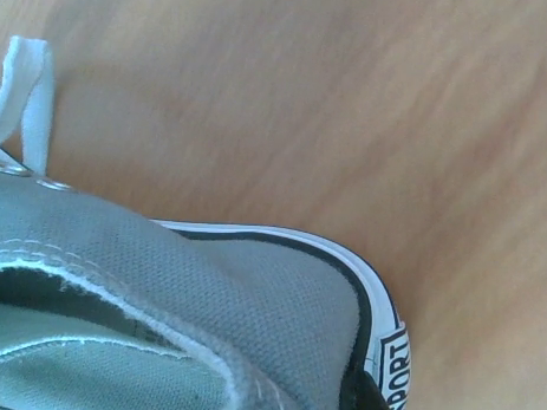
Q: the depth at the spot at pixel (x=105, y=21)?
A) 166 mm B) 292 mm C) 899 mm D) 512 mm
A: A)
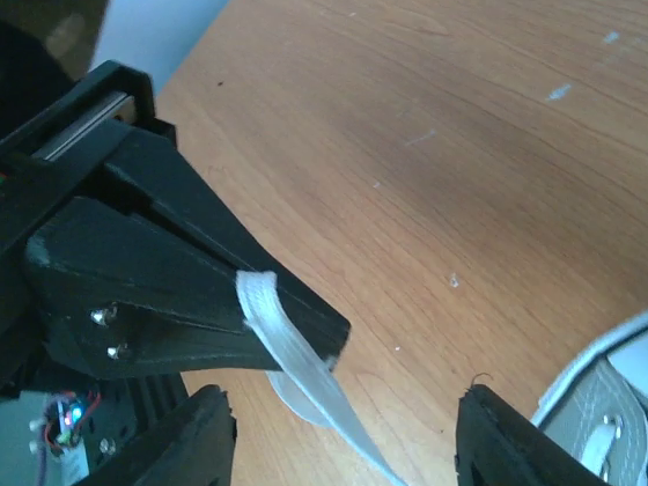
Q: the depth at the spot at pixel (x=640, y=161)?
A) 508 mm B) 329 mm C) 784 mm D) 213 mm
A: D)
